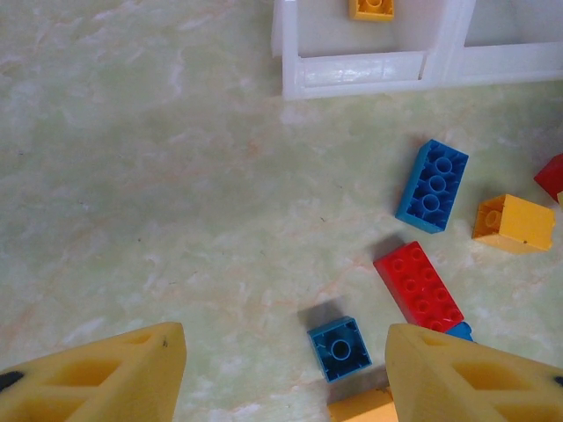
From the camera's view, which way would the blue brick near 431,191 have to be slid to move it away from the gripper, left or right?
right

Suppose a robot must pull the yellow brick near 513,224, not push it, so it lines up with the image centre. Which side of the yellow brick near 513,224 should the gripper hold, right or left?
left

